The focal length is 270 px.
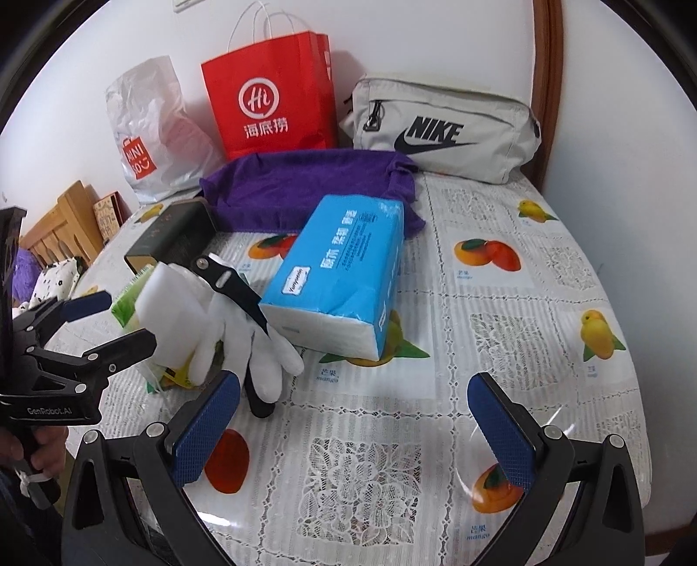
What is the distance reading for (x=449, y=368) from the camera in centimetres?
20.0

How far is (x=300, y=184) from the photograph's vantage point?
0.415 m

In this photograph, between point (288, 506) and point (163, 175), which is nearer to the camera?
point (288, 506)

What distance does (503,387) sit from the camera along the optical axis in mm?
183

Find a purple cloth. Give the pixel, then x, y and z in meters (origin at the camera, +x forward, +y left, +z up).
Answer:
(314, 186), at (0.405, 0.064, 0.177)

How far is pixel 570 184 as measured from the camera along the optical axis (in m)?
0.413

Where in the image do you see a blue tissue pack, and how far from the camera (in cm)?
(340, 278), 19.2 cm

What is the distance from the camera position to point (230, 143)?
17.98 inches

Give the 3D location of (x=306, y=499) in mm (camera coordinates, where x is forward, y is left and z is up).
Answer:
(142, 33, -138)

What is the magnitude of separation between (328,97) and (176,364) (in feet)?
1.684

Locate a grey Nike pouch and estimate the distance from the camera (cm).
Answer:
(440, 130), 36.9 cm

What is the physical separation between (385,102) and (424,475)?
0.517m

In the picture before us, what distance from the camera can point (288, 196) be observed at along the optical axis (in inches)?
15.50

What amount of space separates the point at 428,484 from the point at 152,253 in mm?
346

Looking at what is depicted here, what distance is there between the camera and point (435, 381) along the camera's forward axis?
19.4 centimetres

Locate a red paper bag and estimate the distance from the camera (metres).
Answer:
(274, 96), 0.370 metres

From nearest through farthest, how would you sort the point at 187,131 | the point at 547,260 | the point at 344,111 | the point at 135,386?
1. the point at 135,386
2. the point at 547,260
3. the point at 187,131
4. the point at 344,111

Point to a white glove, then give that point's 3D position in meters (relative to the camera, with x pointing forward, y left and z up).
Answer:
(257,343), at (0.208, 0.079, -0.039)

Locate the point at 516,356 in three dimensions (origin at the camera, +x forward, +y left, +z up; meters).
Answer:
(0.199, -0.141, -0.052)

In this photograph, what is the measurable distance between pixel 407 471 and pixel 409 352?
0.097 meters

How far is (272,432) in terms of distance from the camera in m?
0.177

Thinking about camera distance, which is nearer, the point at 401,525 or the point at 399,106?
the point at 401,525

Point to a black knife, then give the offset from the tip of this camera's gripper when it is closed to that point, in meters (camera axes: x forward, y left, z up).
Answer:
(230,287), offset (0.077, 0.104, 0.044)
